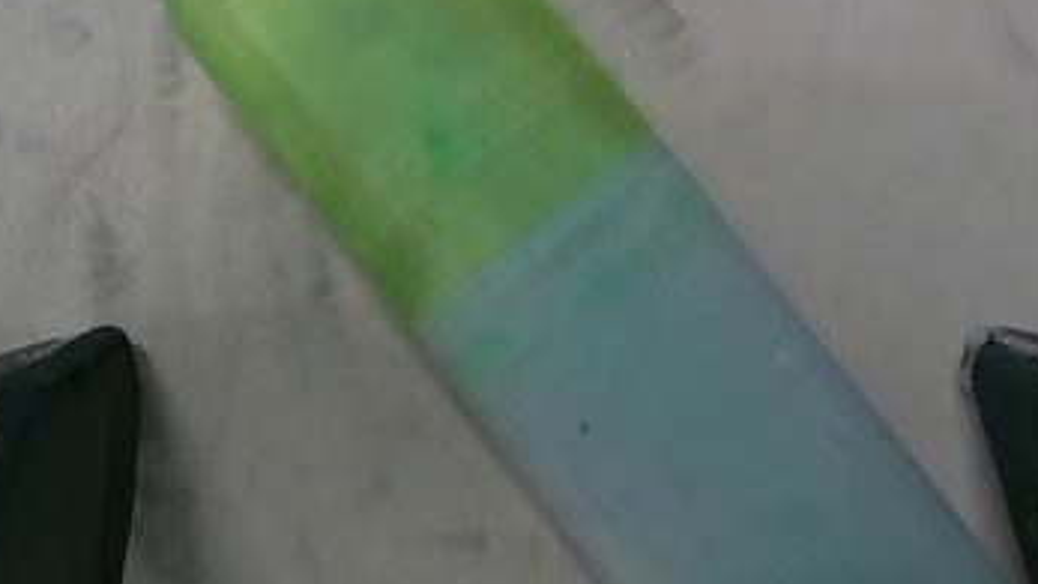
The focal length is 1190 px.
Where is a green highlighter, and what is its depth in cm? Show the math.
Pixel: (563, 271)
Edge pixels: (579, 548), (828, 352)
Span in the image = √((828 − 579)² + (548 − 352)²) = 317 px
Actual span ≈ 2.6 cm
Depth = focal length × actual span / span in the image = 1190 × 2.6 / 317 = 9.8 cm
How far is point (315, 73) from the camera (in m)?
0.090
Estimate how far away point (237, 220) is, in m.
0.100
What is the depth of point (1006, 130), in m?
0.107
